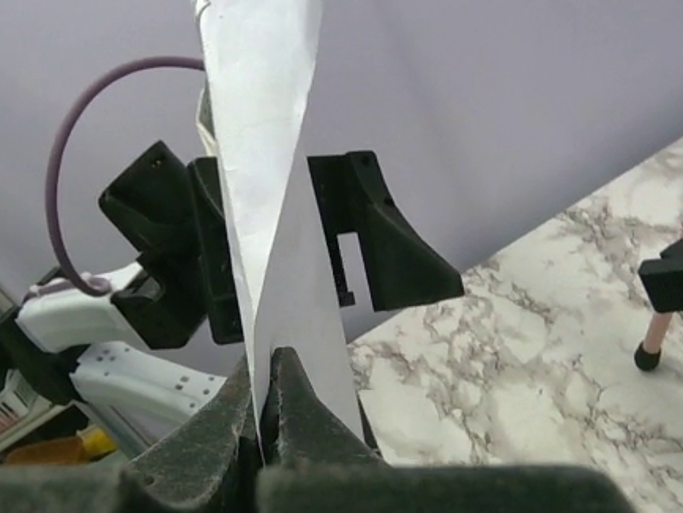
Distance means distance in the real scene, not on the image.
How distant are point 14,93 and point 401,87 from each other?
0.460 meters

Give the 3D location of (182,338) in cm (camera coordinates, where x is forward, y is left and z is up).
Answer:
(46.4, 12.2, -6.3)

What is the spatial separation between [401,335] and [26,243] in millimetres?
490

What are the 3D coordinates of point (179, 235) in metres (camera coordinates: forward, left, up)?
(0.409, 0.109, 0.014)

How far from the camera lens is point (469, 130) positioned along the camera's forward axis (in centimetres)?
81.8

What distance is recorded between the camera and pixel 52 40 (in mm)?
684

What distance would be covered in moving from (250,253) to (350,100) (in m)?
0.705

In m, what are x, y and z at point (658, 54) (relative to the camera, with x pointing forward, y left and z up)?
(0.832, -0.409, 0.261)

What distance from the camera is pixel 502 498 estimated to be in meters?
0.033

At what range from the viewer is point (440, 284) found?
0.330 meters

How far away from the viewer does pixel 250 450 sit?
0.085 metres

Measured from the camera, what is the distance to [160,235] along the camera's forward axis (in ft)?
1.345

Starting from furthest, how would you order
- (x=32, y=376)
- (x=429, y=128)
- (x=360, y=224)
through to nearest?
(x=429, y=128) → (x=32, y=376) → (x=360, y=224)

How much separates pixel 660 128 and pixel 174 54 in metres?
0.647

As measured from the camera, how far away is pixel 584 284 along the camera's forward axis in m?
0.692

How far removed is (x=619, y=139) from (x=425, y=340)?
1.276 ft

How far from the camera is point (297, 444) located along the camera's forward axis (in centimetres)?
8.5

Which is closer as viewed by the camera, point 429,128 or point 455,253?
point 429,128

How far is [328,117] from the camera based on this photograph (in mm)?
776

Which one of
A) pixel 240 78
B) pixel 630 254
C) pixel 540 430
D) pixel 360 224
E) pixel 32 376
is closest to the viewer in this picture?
pixel 240 78

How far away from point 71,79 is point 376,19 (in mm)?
364

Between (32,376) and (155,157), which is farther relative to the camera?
(32,376)
